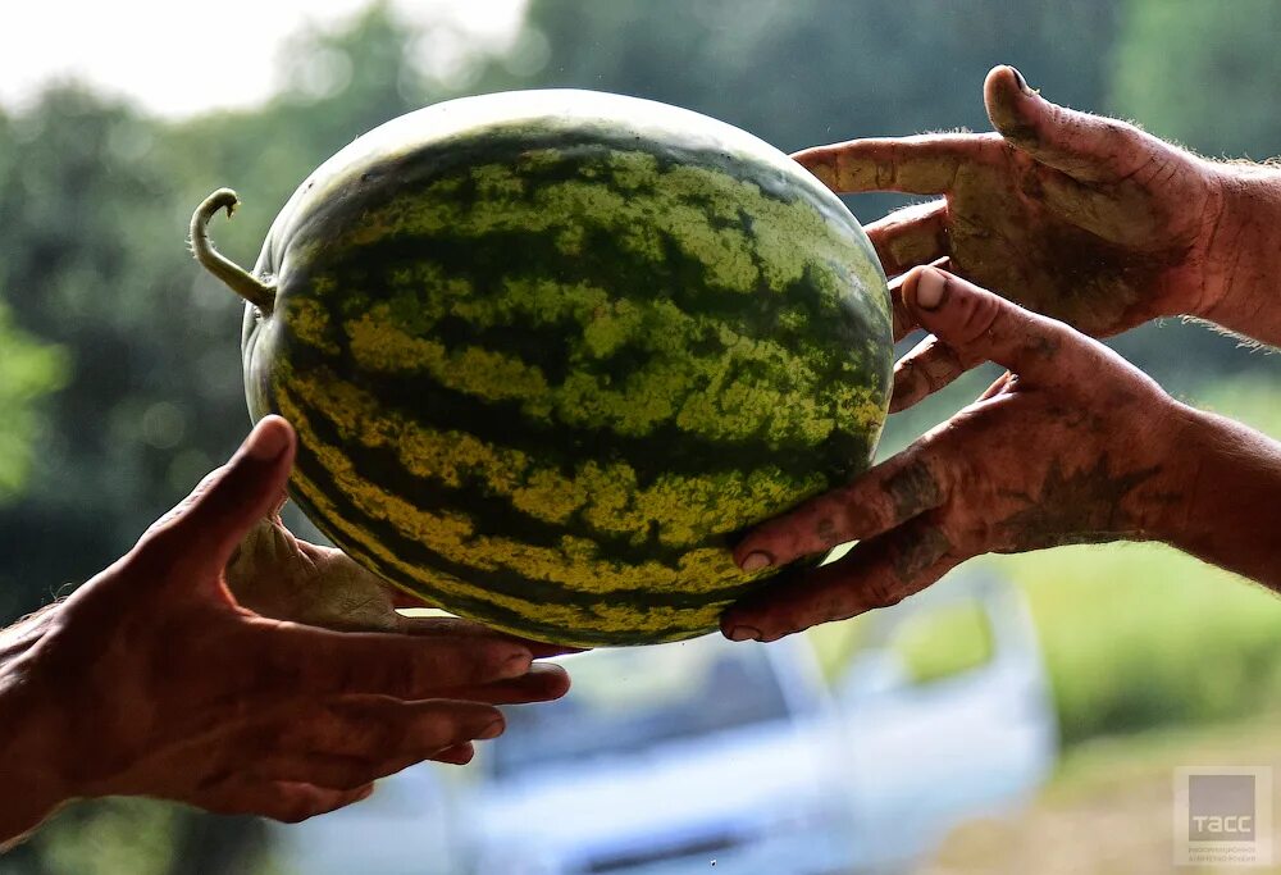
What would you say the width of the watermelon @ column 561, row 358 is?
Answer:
I'd estimate 21.6 cm.
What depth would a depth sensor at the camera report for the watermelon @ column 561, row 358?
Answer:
I'd estimate 74.7 cm.
